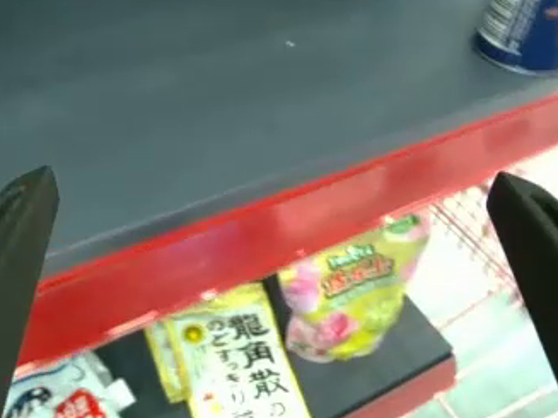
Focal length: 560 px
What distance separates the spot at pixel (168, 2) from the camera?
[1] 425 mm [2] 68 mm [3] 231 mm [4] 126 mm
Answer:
[1] 425 mm
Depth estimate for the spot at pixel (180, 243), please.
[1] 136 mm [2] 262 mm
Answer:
[2] 262 mm
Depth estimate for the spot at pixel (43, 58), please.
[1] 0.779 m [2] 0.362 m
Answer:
[2] 0.362 m
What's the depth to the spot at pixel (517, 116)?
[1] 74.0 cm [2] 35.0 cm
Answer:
[2] 35.0 cm
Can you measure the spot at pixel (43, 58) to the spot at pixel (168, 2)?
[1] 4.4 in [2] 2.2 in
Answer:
[1] 4.4 in
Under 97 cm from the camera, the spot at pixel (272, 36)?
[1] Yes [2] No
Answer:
[1] Yes
